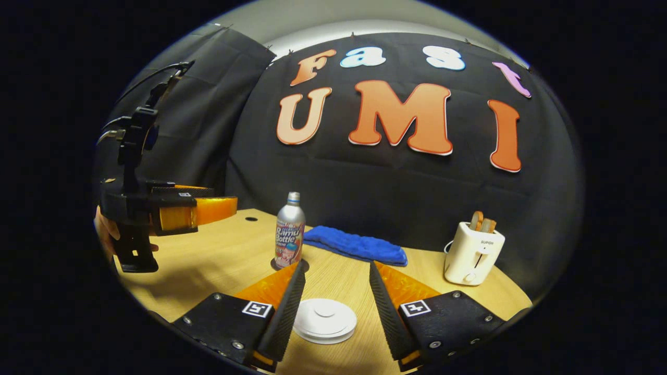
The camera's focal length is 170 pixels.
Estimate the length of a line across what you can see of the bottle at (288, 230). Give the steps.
Actual size ≈ 6.0 cm
Endpoints: (275, 229), (304, 232)
Size in pixels = √((304 - 275)² + (232 - 229)²) = 29 px
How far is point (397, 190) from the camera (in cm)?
52.9
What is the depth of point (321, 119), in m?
0.632
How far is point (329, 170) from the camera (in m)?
0.626
